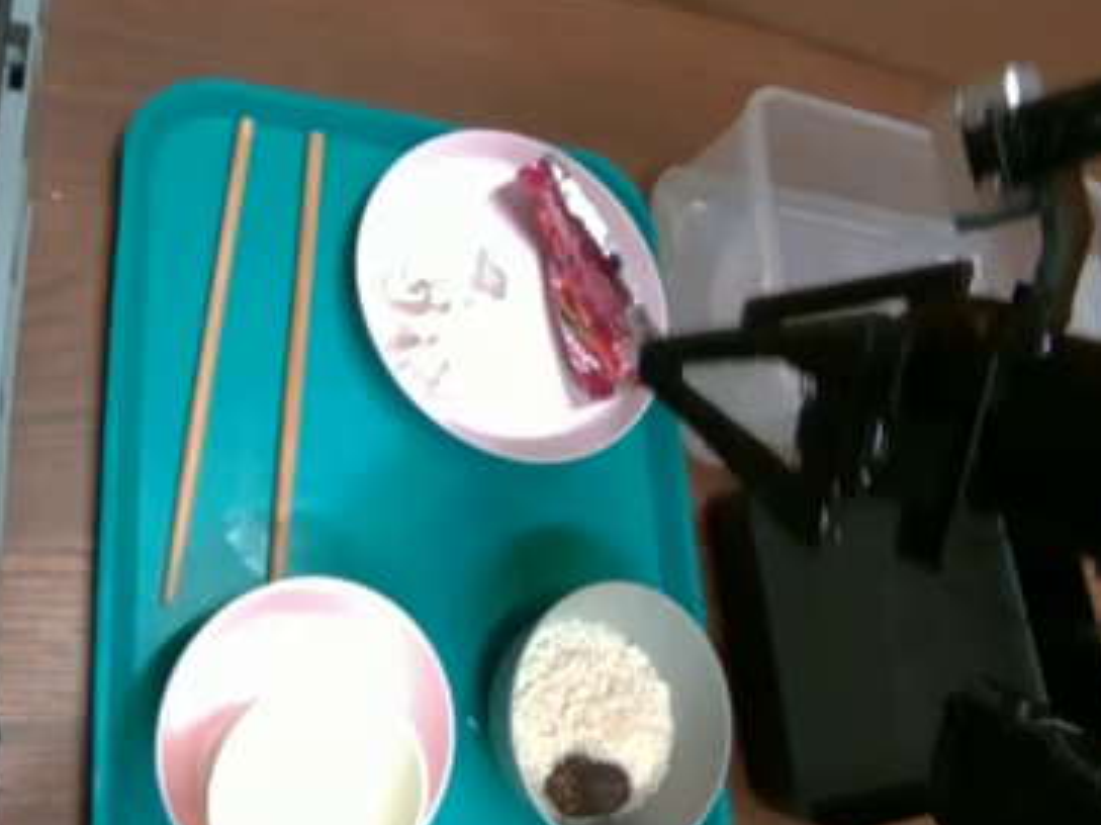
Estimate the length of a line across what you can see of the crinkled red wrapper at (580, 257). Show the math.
Real span ≈ 12.9 cm
Opposite edges: (557, 163), (614, 392)
Span in pixels = sqrt((614 - 557)^2 + (392 - 163)^2) = 236 px
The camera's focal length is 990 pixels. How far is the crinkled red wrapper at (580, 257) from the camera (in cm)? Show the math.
Distance = focal length * real span / span in pixels = 990 * 12.9 / 236 = 54.1 cm
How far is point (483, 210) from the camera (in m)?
0.542
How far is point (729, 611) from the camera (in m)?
0.539
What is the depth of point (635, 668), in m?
0.492
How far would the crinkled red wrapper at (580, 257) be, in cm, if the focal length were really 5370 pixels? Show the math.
Distance = focal length * real span / span in pixels = 5370 * 12.9 / 236 = 293.5 cm
